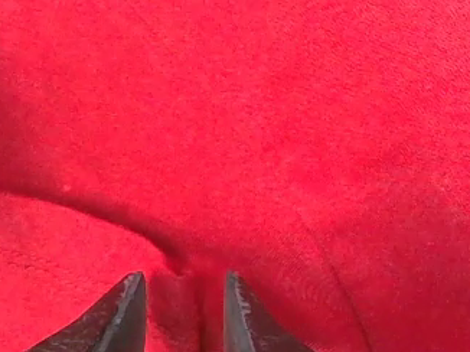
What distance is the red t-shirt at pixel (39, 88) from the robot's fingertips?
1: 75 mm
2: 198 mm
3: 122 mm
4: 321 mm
1
